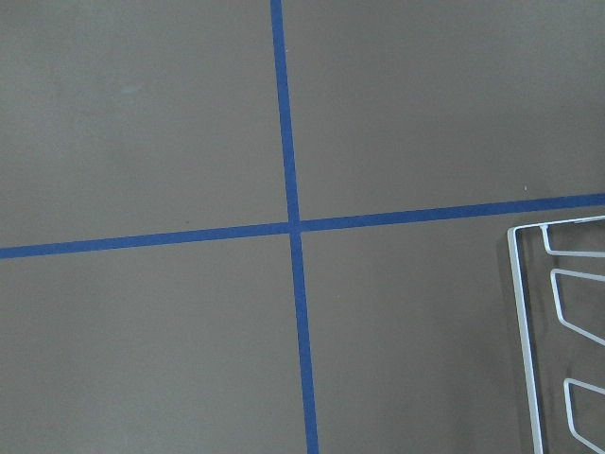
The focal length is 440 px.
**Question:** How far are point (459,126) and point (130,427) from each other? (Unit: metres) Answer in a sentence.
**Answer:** The distance separating point (459,126) and point (130,427) is roughly 0.40 metres.

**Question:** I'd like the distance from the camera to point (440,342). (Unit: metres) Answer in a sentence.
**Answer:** Along the camera's viewing axis, point (440,342) is 0.37 metres out.

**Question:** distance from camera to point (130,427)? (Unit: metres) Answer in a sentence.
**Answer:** Point (130,427) has a depth from the camera of 0.39 metres.

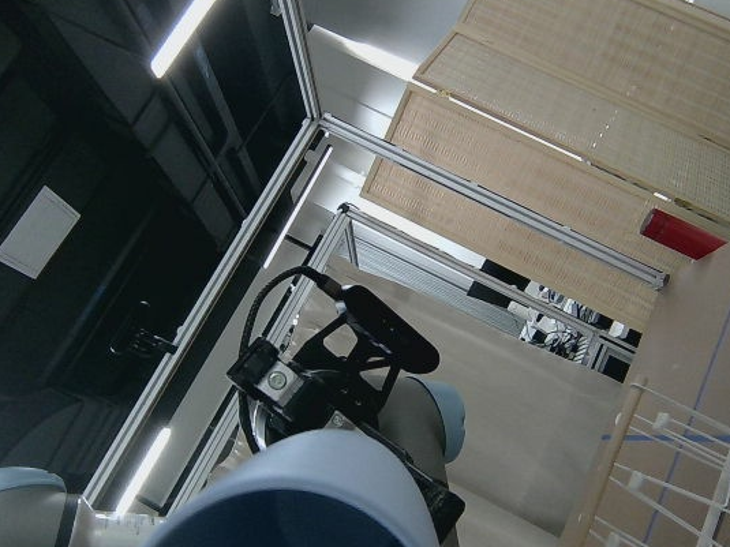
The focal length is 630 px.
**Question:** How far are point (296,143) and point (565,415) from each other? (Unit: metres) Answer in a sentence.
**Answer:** The distance separating point (296,143) and point (565,415) is roughly 1.13 metres.

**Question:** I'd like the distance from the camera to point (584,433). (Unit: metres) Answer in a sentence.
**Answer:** Along the camera's viewing axis, point (584,433) is 1.87 metres out.

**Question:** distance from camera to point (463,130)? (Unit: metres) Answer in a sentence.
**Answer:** Point (463,130) has a depth from the camera of 1.93 metres.

